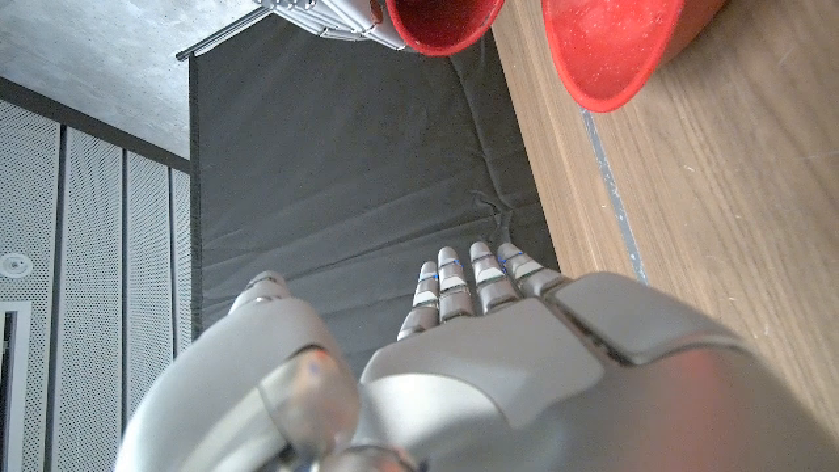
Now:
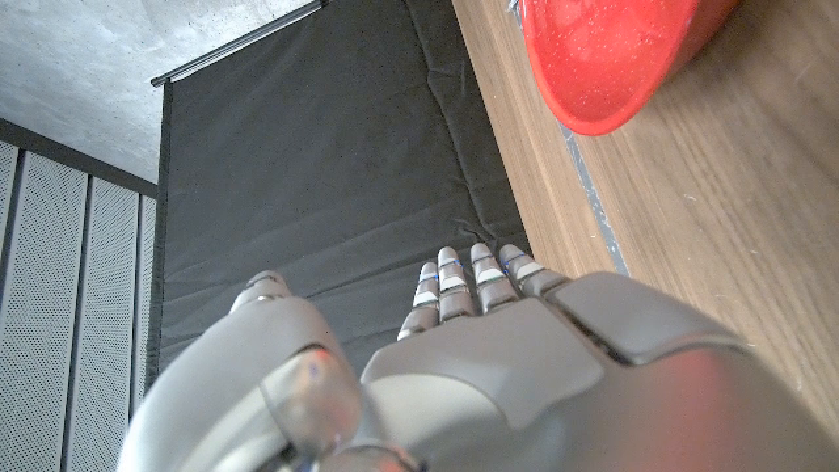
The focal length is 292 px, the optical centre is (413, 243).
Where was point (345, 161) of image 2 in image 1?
[365, 134]
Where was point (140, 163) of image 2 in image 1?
[168, 137]
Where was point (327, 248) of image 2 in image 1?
[349, 218]
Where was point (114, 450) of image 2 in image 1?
hidden
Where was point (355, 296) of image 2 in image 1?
[377, 264]
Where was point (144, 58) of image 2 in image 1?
[168, 32]
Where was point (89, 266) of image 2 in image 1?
[131, 235]
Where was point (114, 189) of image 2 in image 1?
[147, 163]
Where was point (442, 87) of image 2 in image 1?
[461, 56]
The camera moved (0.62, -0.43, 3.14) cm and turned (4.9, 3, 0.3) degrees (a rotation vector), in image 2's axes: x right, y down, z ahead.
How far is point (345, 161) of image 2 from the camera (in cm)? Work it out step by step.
Match in image 1: (365, 134)
Lens distortion: small
Corrected for the turn = (365, 134) rotated by (-4.9, -3, -0.3) degrees = (350, 161)
Shift in x = 350 - 345 = 5 px, too small to triangulate
Depth by eye ≈ 68.7 cm
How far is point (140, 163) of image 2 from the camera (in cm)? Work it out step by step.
Match in image 1: (168, 137)
Lens distortion: small
Corrected for the turn = (168, 137) rotated by (-4.9, -3, -0.3) degrees = (148, 162)
Shift in x = 148 - 140 = 8 px, too small to triangulate
Depth by eye ≈ 135.7 cm
